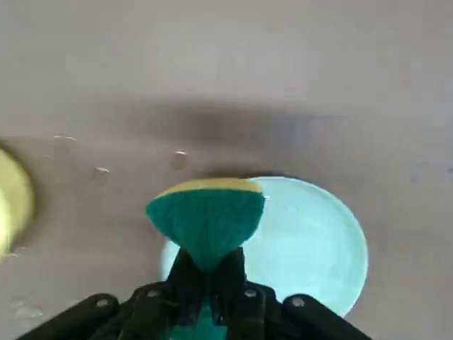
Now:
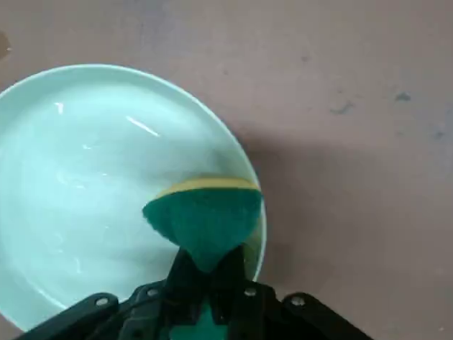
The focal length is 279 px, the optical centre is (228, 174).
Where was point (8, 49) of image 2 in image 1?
[189, 162]
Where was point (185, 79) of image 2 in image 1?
[308, 172]
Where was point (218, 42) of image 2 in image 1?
[331, 148]
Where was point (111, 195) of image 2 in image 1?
[258, 248]
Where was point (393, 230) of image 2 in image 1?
[443, 252]
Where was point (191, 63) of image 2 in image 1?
[312, 162]
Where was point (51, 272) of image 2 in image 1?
hidden
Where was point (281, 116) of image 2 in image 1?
[371, 189]
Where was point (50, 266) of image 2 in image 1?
hidden
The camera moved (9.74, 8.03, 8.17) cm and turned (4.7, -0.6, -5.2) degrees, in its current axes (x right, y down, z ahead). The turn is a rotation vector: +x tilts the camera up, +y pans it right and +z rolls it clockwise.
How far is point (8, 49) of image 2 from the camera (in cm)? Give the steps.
Same point in image 1: (189, 162)
Lens distortion: small
With the camera's turn undone = (189, 162) rotated by (-4.7, 0.6, 5.2) degrees = (192, 182)
Disparity in x = 192 − 8 = 184 px
Pixels from centre = 192 − 228 = -36 px
Depth = (focal length × move right − pixels from centre × move ahead) / disparity = (279 × 9.74 − (-36) × 8.17) / 184 = (2717.46 − (-294.12)) / 184 = 3011.58 / 184 = 16.4 cm
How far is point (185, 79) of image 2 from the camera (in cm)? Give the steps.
Same point in image 1: (308, 172)
Lens distortion: small
With the camera's turn undone = (308, 172) rotated by (-4.7, 0.6, 5.2) degrees = (310, 202)
Disparity in x = 310 − 185 = 125 px
Pixels from centre = 310 − 228 = 82 px
Depth = (focal length × move right − pixels from centre × move ahead) / disparity = (279 × 9.74 − 82 × 8.17) / 125 = (2717.46 − 669.94) / 125 = 2047.52 / 125 = 16.4 cm
